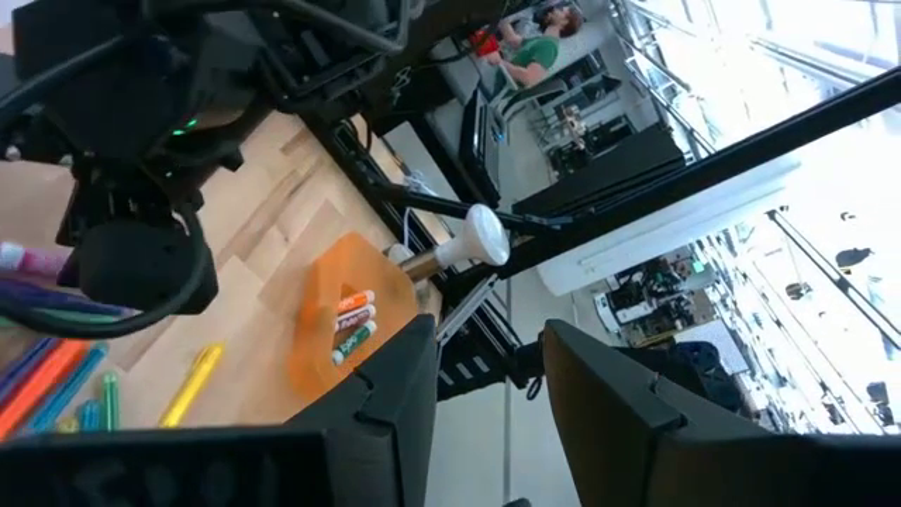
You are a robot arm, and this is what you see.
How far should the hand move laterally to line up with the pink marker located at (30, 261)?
About 28.5 cm left.
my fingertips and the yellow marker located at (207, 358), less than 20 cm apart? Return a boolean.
false
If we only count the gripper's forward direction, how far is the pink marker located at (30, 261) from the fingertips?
That'd be 17.6 cm.
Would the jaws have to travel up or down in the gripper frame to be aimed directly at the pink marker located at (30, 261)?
In the gripper frame, pointing straight at the pink marker located at (30, 261) requires the gripper to move down.
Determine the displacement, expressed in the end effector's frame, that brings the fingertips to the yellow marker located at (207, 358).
Go 21.1 cm left, 14.5 cm down and 22.1 cm forward.
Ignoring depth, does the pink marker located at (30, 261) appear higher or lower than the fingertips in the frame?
The pink marker located at (30, 261) is higher in the frame.
